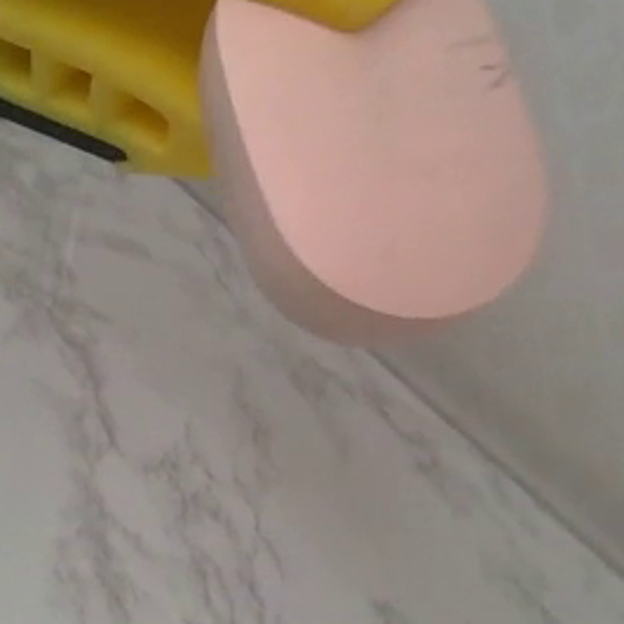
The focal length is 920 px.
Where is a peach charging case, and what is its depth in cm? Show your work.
Location: (385, 144)
Edges: (335, 32), (415, 336)
Span in the image = √((415 − 335)² + (336 − 32)²) = 314 px
True span ≈ 4.0 cm
Distance from the camera = focal length × true span / span in the image = 920 × 4.0 / 314 = 11.7 cm
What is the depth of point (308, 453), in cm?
57.9
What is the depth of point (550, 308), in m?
0.601
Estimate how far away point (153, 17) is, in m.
0.137
